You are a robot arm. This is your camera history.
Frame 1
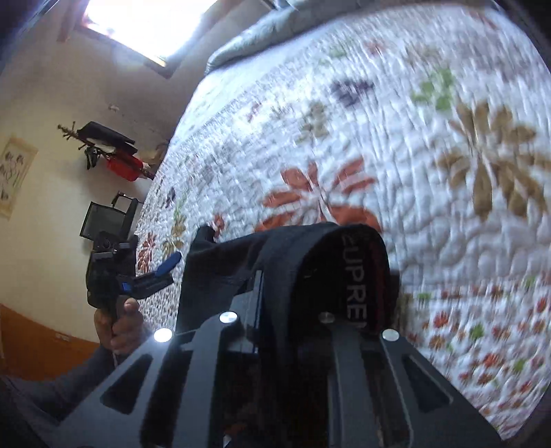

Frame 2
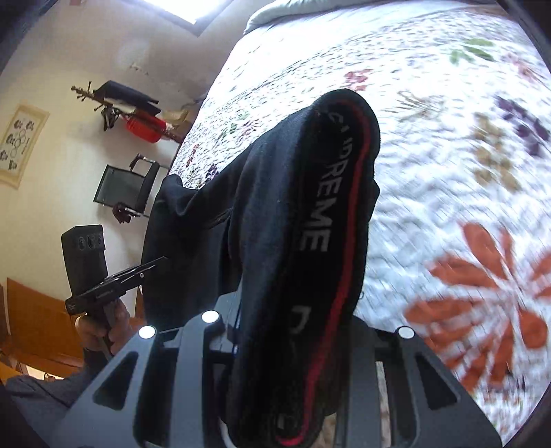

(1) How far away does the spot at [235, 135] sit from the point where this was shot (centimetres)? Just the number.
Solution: 51.4
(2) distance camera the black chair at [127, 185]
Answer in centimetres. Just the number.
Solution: 182.3
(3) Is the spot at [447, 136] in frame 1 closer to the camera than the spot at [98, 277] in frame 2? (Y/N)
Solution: Y.
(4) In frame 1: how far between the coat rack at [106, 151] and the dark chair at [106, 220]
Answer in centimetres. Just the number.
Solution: 78.1
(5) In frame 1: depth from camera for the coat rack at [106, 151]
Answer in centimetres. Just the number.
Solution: 164.1
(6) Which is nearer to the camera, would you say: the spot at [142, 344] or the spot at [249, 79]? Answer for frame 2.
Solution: spot at [142, 344]
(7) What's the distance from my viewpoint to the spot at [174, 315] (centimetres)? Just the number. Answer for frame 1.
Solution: 37.0
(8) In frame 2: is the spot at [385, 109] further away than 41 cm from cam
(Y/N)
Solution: N.
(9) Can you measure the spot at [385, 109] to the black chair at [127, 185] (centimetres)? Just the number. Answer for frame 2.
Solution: 238.5
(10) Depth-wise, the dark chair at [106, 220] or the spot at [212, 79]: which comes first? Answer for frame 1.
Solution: spot at [212, 79]
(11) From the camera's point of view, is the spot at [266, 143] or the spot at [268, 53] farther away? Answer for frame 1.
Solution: spot at [268, 53]
